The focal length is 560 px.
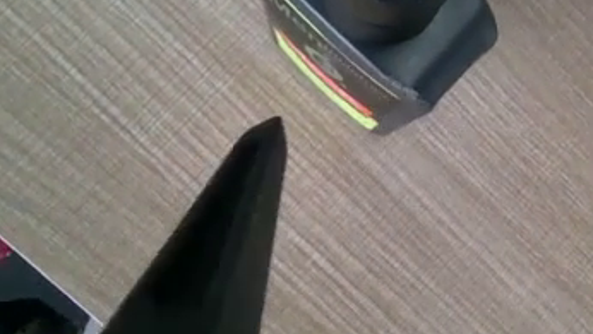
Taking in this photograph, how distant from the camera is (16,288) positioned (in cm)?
77.9

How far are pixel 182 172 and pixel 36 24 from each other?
0.082 meters

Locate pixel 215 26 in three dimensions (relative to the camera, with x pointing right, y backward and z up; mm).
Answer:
(-33, -242, 59)

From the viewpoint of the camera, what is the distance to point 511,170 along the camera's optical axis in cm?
24.0

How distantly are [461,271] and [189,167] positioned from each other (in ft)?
0.407

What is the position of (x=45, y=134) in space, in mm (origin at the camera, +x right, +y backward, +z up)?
(-98, -242, 13)

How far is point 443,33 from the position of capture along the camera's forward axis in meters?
0.136

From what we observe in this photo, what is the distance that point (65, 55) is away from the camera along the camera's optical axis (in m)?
0.243

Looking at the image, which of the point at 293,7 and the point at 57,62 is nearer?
the point at 293,7

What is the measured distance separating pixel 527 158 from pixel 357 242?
8.5cm

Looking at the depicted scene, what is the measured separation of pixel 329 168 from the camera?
0.788 ft

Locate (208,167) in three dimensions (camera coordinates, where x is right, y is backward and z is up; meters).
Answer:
(-0.035, -0.241, 0.000)

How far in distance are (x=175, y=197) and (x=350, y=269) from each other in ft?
0.255

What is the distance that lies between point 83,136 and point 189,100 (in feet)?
0.143

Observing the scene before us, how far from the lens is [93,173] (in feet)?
0.792

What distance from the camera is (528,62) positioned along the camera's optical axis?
241 millimetres

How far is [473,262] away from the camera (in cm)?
23.9

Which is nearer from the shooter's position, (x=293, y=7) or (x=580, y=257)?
(x=293, y=7)

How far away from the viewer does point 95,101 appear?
0.242 m

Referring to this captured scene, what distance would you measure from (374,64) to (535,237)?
0.146m
